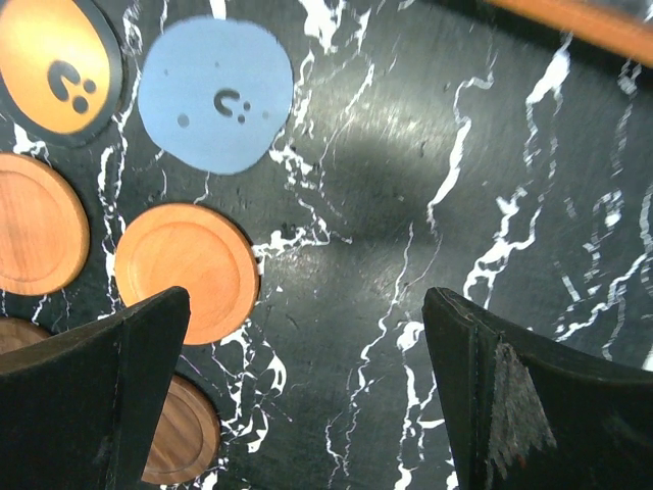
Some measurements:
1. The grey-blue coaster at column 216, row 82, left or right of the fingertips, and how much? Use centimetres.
left by 5.0
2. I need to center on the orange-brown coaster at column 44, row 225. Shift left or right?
left
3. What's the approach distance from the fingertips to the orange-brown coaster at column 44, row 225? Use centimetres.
8.7
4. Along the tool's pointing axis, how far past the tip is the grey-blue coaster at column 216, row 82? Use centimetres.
12.9
